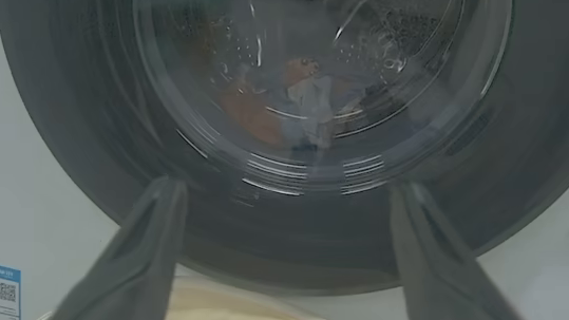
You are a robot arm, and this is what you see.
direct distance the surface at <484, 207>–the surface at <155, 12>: 33.2 cm.
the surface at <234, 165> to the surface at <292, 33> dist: 13.4 cm.
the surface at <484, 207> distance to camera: 45.7 cm.
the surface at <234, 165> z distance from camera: 49.5 cm.
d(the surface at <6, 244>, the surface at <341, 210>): 35.5 cm.
